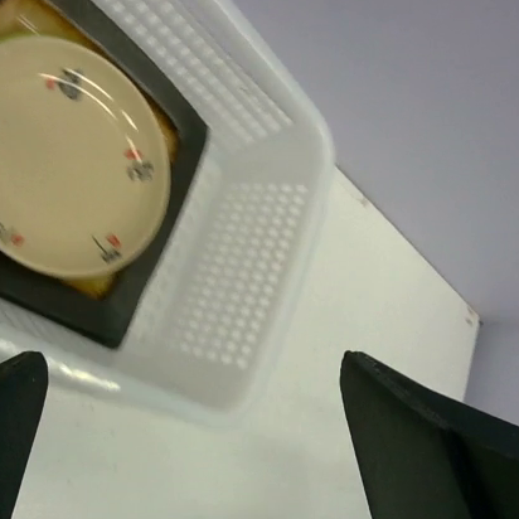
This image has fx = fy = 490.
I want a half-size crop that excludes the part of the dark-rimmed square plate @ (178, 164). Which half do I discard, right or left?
Left.
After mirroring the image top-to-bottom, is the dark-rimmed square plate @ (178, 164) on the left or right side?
Left.
